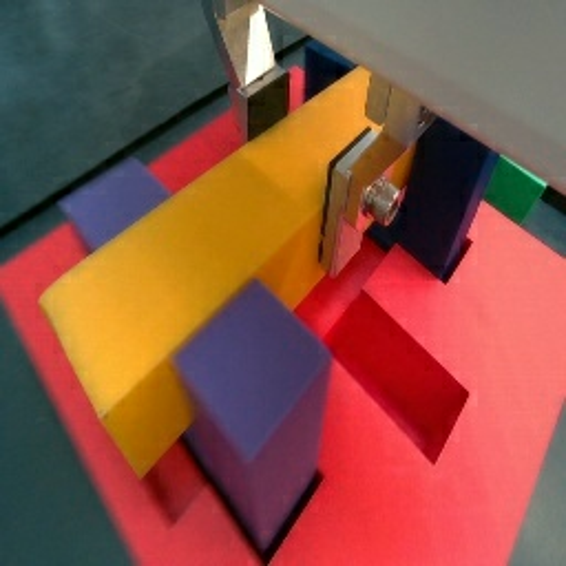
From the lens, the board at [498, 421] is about 15.0 cm away.
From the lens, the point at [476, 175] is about 14.5 cm away.
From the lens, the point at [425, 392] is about 17.6 cm away.
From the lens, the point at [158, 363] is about 8.6 cm away.
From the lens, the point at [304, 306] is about 18.6 cm away.
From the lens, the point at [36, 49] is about 25.8 cm away.
